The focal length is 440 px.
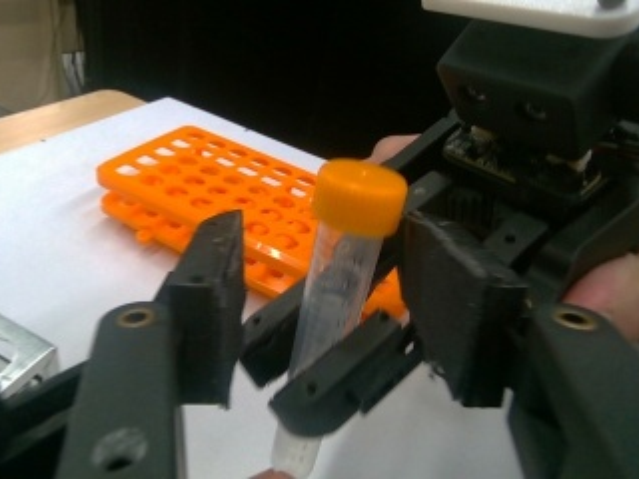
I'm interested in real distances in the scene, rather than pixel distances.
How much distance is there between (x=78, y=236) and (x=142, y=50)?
3.932 ft

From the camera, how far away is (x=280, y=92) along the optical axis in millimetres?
1179

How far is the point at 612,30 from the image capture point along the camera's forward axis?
111 millimetres

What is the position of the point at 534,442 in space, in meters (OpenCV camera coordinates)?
(0.033, 0.031, 0.069)

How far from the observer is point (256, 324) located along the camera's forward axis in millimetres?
131

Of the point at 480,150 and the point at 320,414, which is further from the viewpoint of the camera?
the point at 480,150

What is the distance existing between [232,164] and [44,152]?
19.0 centimetres

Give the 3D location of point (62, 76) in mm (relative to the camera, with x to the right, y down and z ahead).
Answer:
(-981, -624, 1567)

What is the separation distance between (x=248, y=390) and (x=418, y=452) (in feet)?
0.336

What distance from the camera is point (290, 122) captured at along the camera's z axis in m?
1.199

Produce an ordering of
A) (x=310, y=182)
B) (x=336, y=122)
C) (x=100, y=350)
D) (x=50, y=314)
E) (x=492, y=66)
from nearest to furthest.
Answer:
(x=100, y=350) → (x=492, y=66) → (x=50, y=314) → (x=310, y=182) → (x=336, y=122)

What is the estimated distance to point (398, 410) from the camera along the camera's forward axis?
10.58 inches

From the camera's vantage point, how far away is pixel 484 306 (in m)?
0.075

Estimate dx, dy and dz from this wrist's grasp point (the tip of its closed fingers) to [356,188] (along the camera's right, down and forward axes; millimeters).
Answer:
(8, -13, -14)

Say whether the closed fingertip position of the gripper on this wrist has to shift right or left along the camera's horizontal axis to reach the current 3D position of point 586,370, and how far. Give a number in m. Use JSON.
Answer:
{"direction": "right", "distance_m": 0.035}

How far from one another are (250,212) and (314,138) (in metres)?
0.911

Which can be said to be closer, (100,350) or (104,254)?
(100,350)

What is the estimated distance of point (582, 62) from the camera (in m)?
0.123

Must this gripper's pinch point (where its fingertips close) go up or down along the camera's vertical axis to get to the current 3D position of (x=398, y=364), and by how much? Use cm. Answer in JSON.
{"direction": "down", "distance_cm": 3.3}

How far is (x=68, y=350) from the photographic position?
9.39 inches

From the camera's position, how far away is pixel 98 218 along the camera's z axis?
0.335 metres

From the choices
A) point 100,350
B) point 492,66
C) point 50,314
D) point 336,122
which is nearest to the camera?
point 100,350

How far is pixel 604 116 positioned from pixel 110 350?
14.4cm

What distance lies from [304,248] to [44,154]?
281mm

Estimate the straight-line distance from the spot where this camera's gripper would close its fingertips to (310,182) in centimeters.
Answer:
26.5

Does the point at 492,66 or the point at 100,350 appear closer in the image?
the point at 100,350

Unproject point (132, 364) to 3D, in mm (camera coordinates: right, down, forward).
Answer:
(-26, 18, 59)
